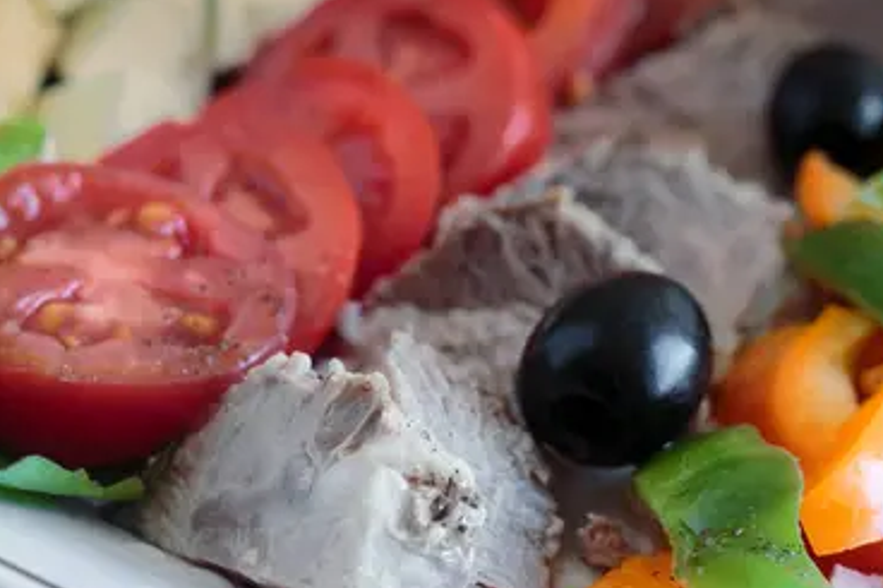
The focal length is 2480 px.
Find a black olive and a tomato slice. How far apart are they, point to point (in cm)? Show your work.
Black olive: at (615, 370), depth ≈ 27.7 cm
Tomato slice: at (99, 313), depth ≈ 28.0 cm
Difference across the image ≈ 5.8 cm
Depth difference = 28.0 - 27.7 = 0.3 cm
Distance = √(difference across the image² + depth difference²) = √(5.8² + 0.3²) = 5.8 cm
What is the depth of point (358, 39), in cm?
34.1
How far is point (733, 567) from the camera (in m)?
0.248
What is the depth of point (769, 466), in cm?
26.4
